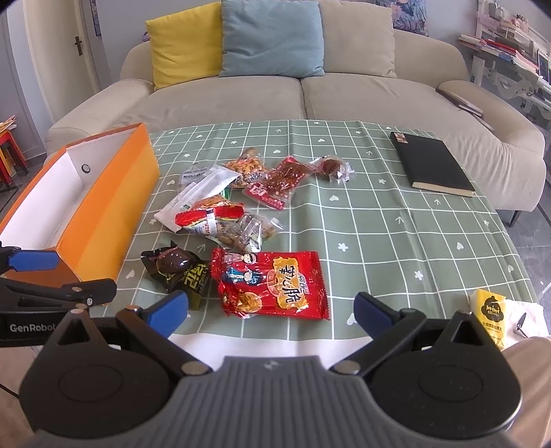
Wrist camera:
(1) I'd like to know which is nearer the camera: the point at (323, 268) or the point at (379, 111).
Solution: the point at (323, 268)
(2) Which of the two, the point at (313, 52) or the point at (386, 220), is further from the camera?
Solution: the point at (313, 52)
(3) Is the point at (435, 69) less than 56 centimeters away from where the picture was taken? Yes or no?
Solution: no
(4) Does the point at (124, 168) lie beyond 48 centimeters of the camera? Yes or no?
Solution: no
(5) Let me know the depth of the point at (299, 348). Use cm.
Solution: about 23.9 centimeters
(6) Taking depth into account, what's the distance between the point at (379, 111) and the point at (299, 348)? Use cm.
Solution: about 67.2 centimeters
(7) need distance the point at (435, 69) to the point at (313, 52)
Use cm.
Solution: about 69.7 centimeters
